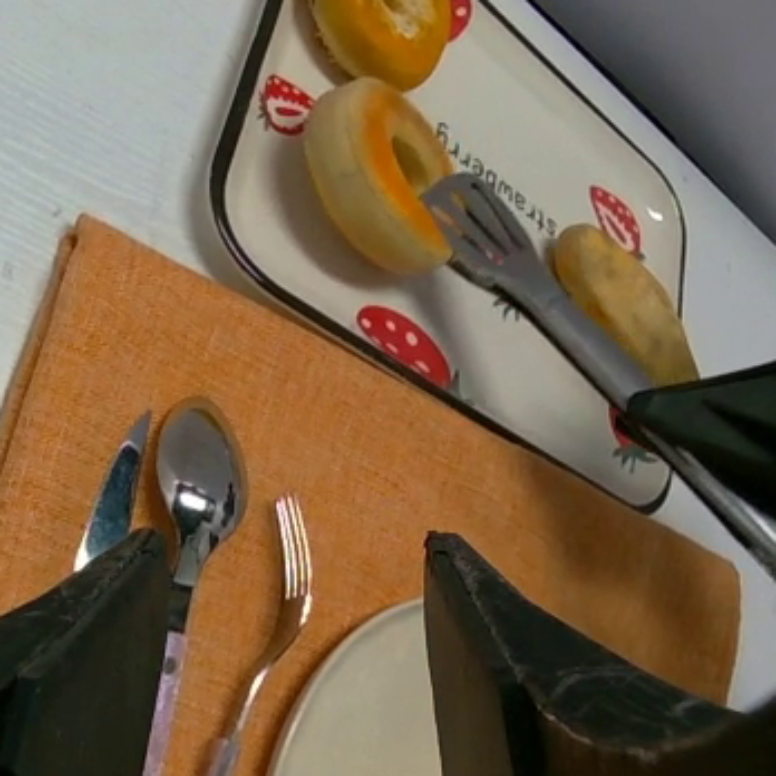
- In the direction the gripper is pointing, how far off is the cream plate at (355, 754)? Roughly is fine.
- 53 mm.
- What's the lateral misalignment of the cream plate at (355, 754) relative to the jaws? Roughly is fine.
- 17 mm to the right.
